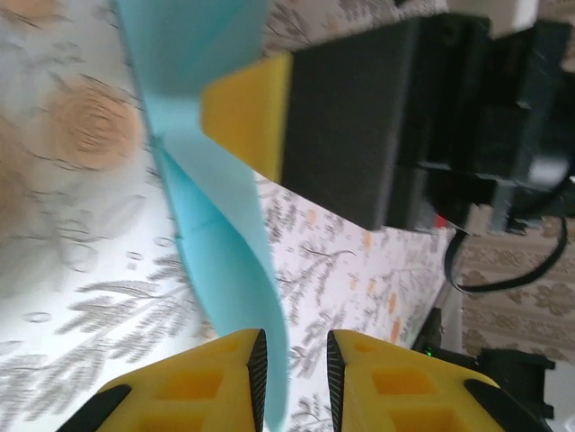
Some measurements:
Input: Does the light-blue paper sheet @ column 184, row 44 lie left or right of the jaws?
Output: For the light-blue paper sheet @ column 184, row 44, it's left.
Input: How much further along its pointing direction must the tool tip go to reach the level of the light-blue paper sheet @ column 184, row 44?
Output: Around 0.085 meters forward.
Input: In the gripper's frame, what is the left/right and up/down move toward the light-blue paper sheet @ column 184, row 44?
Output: Go 0.044 meters left and 0.073 meters up.
